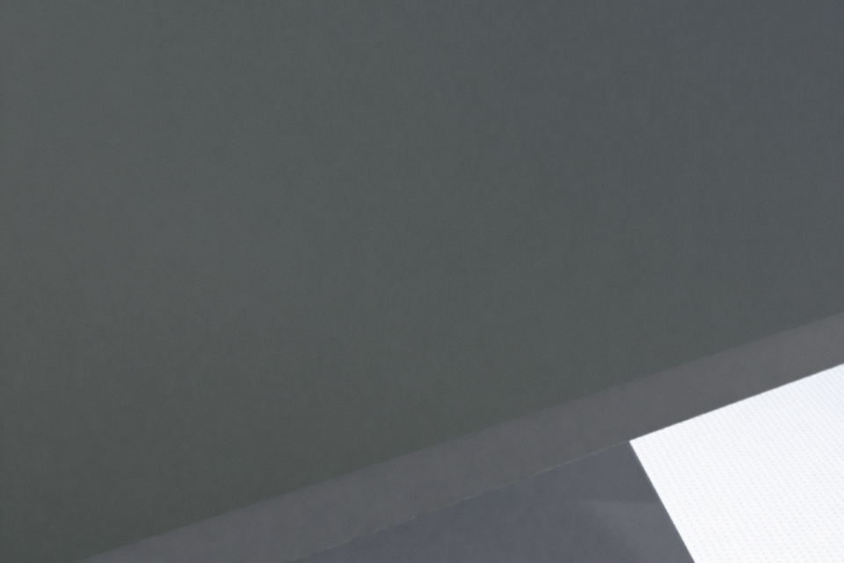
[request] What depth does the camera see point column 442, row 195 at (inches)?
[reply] 8.9 inches
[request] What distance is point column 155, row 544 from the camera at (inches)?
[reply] 8.2 inches
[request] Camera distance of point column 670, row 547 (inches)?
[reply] 15.3 inches
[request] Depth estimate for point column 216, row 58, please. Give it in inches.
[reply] 7.7 inches
